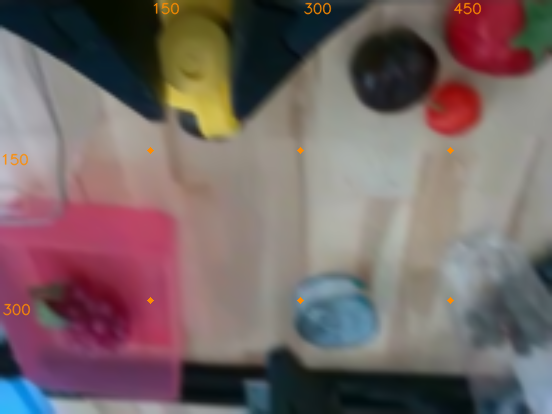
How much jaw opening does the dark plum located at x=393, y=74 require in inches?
2.1 in.
